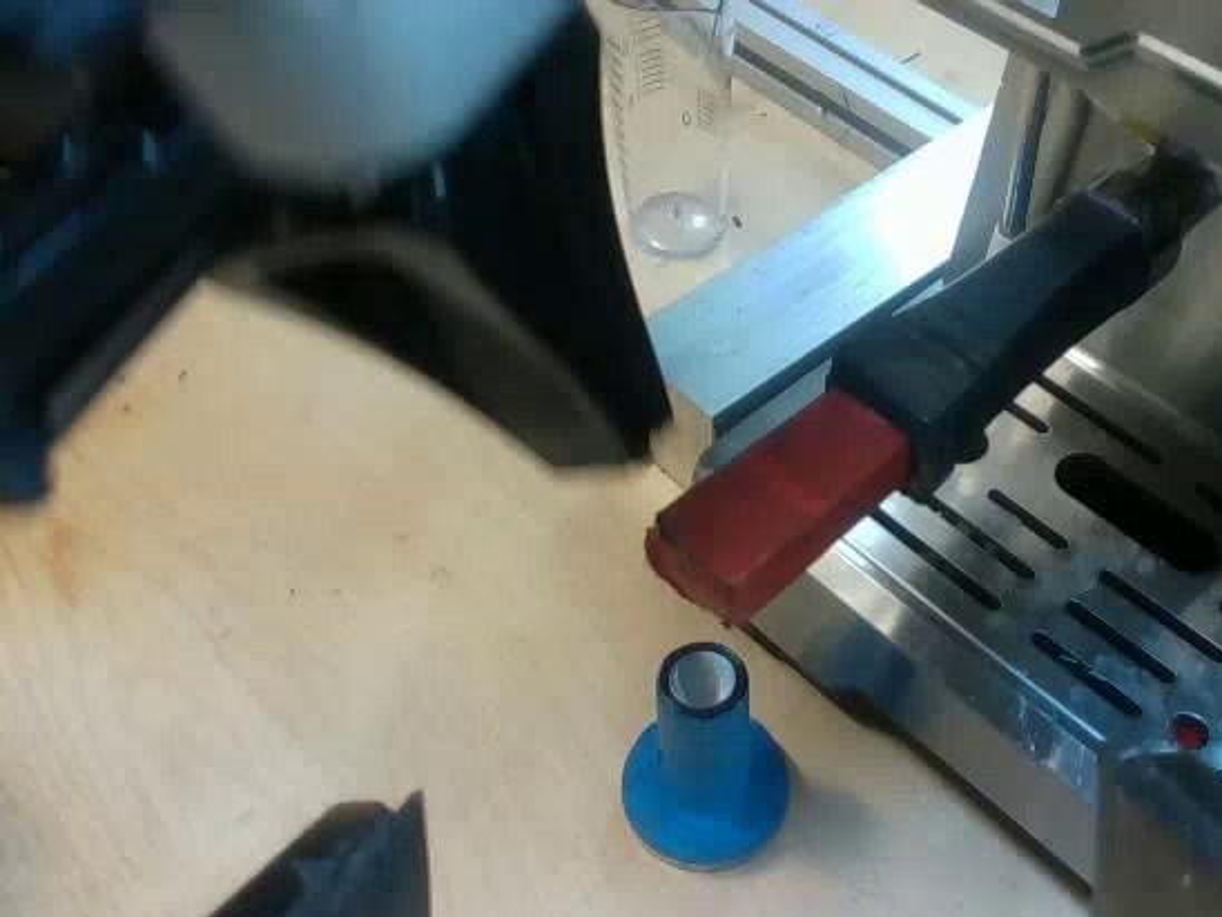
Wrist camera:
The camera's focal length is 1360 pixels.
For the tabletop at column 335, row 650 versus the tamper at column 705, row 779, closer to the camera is the tamper.
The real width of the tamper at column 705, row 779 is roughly 1.9 inches.
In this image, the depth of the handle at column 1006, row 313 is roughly 10.3 inches.
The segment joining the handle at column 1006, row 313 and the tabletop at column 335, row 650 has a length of 10.8 inches.
